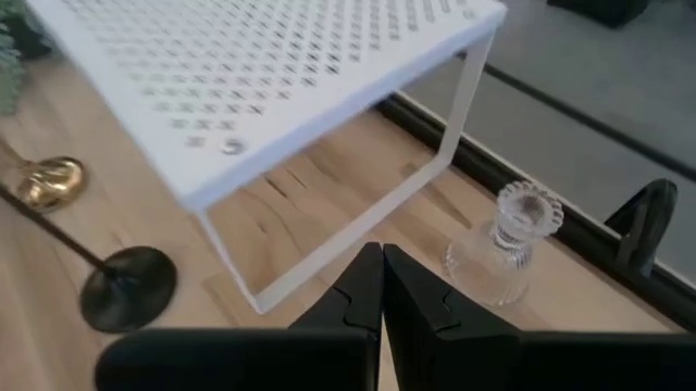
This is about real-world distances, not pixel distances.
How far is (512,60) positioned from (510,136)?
0.62 m

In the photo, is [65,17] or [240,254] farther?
[240,254]

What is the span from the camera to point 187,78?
17.9 cm

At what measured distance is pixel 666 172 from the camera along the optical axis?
1.47 meters

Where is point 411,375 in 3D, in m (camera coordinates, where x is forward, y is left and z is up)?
(0.073, -0.013, -0.037)

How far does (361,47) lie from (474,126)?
5.058 ft

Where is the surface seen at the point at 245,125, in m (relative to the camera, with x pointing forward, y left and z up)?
(0.161, 0.048, 0.033)

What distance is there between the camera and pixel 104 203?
1.051ft

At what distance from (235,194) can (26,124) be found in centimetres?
26.2

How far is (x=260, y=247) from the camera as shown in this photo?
296 millimetres

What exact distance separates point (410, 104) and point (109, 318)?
32.5 centimetres

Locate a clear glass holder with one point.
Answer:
[502,250]

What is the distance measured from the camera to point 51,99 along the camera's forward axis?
1.327 ft

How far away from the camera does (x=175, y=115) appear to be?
0.537 ft

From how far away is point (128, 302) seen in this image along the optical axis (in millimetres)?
253

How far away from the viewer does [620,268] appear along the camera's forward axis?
0.886 ft

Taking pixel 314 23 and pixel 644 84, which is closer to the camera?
pixel 314 23

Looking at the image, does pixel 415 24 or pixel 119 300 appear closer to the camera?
pixel 415 24
